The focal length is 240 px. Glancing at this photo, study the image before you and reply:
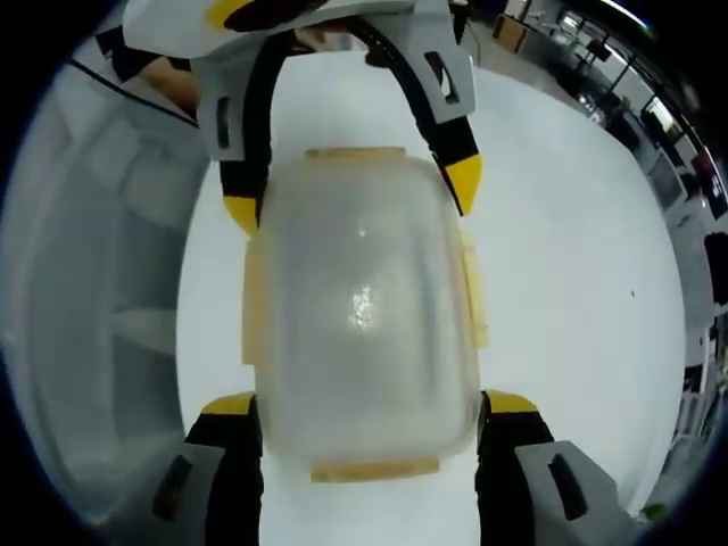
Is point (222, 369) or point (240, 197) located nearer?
point (240, 197)

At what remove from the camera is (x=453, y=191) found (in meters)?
0.119

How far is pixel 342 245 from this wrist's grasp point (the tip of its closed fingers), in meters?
0.078

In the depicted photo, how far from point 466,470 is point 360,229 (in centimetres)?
20.8

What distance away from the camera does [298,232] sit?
0.445 feet

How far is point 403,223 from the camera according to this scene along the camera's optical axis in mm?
138

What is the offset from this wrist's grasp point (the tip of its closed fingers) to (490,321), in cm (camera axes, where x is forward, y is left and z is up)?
(4.9, -8.9, 2.0)

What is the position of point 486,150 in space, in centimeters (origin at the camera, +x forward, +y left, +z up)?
(23.2, -14.1, 15.1)

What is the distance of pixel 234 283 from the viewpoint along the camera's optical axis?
0.176m

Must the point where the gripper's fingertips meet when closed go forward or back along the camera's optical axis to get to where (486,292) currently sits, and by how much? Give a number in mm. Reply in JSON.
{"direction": "forward", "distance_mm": 55}

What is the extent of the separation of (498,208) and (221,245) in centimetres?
26.5

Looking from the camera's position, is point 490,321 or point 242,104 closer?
point 242,104

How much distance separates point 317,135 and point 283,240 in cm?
15.8

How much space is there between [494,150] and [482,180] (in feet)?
0.211

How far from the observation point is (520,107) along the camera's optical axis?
28.2 centimetres

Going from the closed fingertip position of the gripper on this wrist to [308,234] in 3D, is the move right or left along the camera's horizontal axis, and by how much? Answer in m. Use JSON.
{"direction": "left", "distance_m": 0.045}

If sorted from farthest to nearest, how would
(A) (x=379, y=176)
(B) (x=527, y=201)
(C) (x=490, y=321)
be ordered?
1. (B) (x=527, y=201)
2. (C) (x=490, y=321)
3. (A) (x=379, y=176)

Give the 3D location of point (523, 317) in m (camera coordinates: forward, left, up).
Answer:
(0.179, -0.138, -0.035)

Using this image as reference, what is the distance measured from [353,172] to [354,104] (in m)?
0.180

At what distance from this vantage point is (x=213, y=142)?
0.092 m

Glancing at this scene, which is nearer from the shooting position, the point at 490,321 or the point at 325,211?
the point at 325,211

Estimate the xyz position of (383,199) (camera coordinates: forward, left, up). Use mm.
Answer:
(140, -10, 48)

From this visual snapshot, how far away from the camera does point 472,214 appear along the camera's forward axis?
203mm

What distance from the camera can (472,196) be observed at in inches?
4.73

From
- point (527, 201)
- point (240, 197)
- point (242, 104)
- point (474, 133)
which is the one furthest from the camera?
point (474, 133)

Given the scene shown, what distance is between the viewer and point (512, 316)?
179 millimetres

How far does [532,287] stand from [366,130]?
23.4 cm
